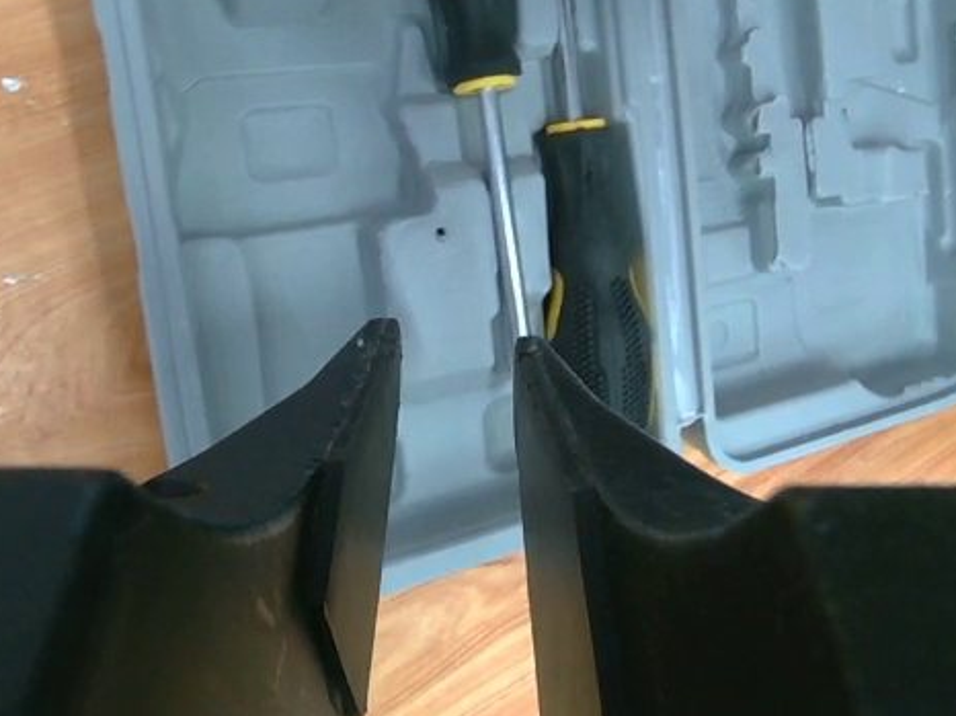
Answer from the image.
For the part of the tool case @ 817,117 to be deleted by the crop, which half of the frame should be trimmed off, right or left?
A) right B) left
A) right
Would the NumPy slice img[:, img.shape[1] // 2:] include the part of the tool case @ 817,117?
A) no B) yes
B) yes
